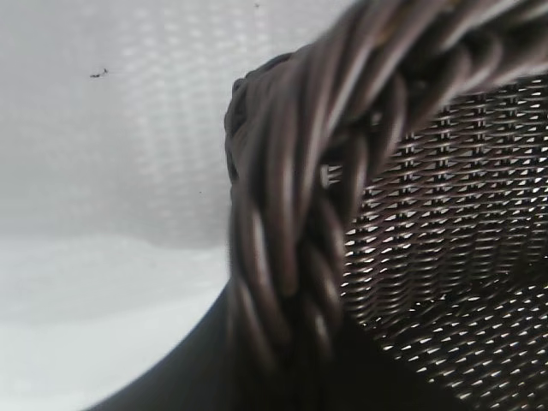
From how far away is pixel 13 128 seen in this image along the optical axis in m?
0.199

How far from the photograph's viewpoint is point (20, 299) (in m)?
0.214

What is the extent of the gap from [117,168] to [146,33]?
66mm

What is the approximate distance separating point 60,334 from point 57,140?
9.8 cm

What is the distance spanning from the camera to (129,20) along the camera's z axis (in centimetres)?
20.8

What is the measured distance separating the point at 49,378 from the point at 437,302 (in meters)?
0.205

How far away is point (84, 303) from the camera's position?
227mm

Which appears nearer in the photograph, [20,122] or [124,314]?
[20,122]

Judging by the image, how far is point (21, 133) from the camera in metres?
0.200

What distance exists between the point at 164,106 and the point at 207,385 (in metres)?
0.179

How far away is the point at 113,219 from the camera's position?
22.4cm

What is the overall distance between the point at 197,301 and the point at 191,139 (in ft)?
0.302

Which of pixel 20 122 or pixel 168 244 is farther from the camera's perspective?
pixel 168 244

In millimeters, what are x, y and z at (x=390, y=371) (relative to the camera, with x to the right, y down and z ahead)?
(18, 28, 72)

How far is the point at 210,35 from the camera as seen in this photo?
0.225 m

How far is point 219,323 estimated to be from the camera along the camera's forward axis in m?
0.089

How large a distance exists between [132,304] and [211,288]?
4.3 centimetres

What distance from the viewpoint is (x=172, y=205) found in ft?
0.771

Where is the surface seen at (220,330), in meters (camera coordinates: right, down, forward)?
(-0.011, 0.026, 0.086)

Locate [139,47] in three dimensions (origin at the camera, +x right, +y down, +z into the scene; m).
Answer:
(-0.067, -0.070, 0.212)
